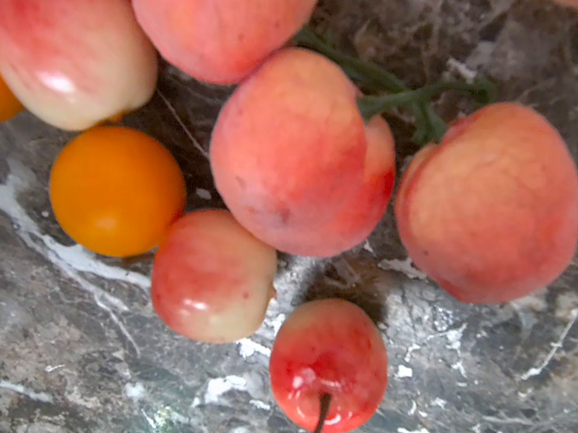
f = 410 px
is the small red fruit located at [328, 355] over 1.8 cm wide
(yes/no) yes
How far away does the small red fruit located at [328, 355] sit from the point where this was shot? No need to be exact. 11 cm
